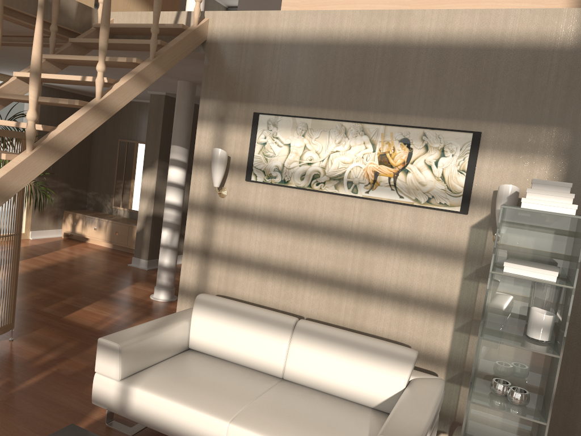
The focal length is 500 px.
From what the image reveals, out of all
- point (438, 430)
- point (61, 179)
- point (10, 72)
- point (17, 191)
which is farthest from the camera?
point (61, 179)

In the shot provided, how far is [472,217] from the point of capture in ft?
9.81

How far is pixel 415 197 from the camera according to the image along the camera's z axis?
123 inches

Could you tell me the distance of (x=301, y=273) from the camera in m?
3.47

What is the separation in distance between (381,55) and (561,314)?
1828 millimetres

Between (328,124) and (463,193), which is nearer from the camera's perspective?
(463,193)

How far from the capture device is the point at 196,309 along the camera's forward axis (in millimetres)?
3292

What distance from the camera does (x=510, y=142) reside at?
2.89m

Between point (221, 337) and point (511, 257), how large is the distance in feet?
5.80

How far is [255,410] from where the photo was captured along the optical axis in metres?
2.57

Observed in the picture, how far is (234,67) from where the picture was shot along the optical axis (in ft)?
11.9

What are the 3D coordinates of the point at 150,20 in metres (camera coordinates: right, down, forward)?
(-1.09, -1.54, 3.93)

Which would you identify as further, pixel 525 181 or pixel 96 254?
pixel 96 254

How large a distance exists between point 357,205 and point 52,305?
11.0 feet

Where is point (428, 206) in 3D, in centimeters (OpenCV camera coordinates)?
(85, -7, 308)

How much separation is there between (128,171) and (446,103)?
21.2 feet

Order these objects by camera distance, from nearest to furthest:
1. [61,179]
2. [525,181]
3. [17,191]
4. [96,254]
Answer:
[17,191] < [525,181] < [96,254] < [61,179]

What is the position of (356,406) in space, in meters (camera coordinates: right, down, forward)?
(0.36, 1.04, 2.76)

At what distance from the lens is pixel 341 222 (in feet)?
10.9

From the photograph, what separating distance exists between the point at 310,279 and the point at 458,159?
48.9 inches

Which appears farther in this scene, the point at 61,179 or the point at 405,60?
the point at 61,179

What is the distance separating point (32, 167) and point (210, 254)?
4.90 ft

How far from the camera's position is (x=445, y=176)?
303 cm
